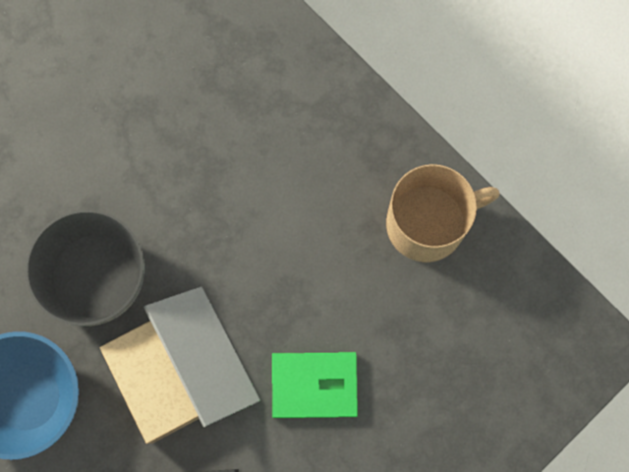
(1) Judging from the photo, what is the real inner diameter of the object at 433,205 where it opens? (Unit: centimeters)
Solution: 8.9
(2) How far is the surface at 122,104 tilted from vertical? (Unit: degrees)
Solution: 90
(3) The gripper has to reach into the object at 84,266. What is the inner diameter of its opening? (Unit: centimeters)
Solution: 12.1
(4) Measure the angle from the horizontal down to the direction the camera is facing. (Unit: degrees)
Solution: 78
